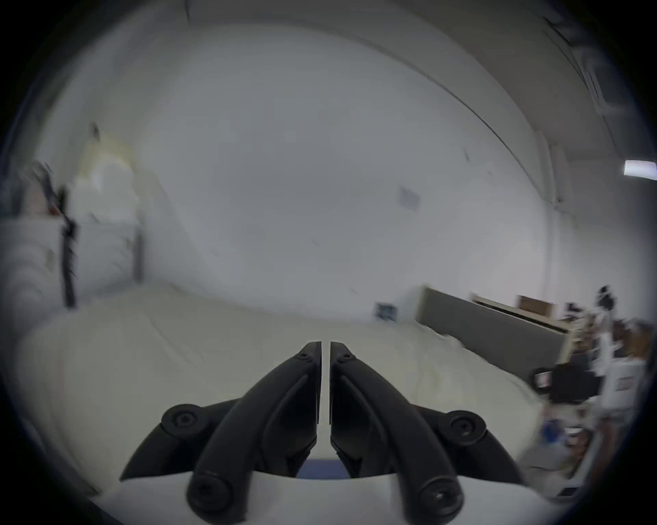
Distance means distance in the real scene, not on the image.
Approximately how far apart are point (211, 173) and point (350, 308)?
138.0 cm

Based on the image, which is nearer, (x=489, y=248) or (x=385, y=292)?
(x=385, y=292)

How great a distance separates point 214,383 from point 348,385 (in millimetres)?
566

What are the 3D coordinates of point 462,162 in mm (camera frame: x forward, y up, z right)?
(1585, 1095, 1441)

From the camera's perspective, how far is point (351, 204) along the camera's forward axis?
52.32 inches

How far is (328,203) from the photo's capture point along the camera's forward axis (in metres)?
1.289

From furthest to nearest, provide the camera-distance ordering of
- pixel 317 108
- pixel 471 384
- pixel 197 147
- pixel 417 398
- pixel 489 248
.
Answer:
pixel 489 248 → pixel 317 108 → pixel 197 147 → pixel 471 384 → pixel 417 398

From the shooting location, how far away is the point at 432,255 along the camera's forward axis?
1.540 m

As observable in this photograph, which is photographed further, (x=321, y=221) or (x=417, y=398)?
(x=321, y=221)

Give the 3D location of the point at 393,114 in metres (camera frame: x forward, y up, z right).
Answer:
(1.336, 1.333, 0.574)

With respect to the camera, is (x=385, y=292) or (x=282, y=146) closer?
(x=282, y=146)

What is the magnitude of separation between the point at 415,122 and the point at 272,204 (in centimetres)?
153.2

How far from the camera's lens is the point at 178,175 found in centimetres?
100.5

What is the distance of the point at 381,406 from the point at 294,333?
0.957m

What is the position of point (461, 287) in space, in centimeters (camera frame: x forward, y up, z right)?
(167.6, -25.1, 135.1)

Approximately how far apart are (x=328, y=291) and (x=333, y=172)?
0.840 m

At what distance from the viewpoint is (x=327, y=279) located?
1.329m

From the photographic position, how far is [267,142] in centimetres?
113.8

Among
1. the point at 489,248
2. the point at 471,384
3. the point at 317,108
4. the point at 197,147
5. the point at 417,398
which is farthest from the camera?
the point at 489,248

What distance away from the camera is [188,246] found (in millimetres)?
1085

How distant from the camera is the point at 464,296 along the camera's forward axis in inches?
66.85

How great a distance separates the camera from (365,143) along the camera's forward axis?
4.289ft

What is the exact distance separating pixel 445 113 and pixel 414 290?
200.2 cm
